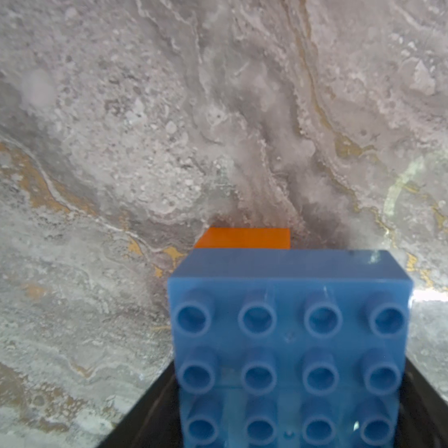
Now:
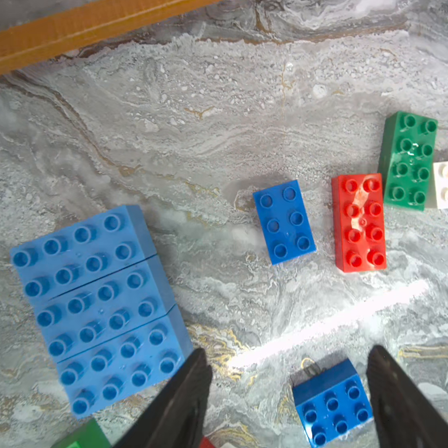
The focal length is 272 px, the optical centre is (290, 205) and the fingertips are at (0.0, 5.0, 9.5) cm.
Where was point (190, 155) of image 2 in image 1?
out of view
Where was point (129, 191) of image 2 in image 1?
[336, 186]
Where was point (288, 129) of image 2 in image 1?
out of view
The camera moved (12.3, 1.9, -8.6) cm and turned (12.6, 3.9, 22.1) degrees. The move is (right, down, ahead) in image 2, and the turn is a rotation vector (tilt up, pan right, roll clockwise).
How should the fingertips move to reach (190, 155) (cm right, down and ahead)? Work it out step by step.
Match in image 1: out of view, so can't triangulate
Depth ≈ 19.4 cm
Right of the camera ≈ -7.1 cm
Down from the camera ≈ -3.3 cm
From the fingertips = (right, down, depth) − fingertips = (-7.1, -3.3, 19.4) − (0.0, 5.0, 9.5) = (-7.1, -8.3, 9.9) cm
Would the fingertips close on that exact spot? no
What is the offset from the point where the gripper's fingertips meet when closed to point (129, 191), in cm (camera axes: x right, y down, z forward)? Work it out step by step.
Match in image 1: (336, 186)
Lens distortion: small
Corrected for the turn = (336, 186) rotated by (-12.6, -3.9, -22.1) degrees = (319, 232)
Disparity in x = 319 − 129 = 190 px
Pixels from centre = 319 − 290 = 29 px
Depth = (focal length × move right − pixels from centre × move ahead) / disparity = (272 × 12.3 − 29 × (-8.6)) / 190 = (3345.6 − (-249.4)) / 190 = 3595 / 190 = 18.9 cm
Right of the camera = (x − centre x) × depth / focal length = (129 − 290) × 18.9 / 272 = -11.2 cm
Down from the camera = (y − centre y) × depth / focal length = (191 − 205) × 18.9 / 272 = -1.0 cm
From the fingertips = (right, down, depth) − fingertips = (-11.2, -1.0, 18.9) − (0.0, 5.0, 9.5) = (-11.2, -6.0, 9.4) cm
Would the fingertips close on that exact spot? no
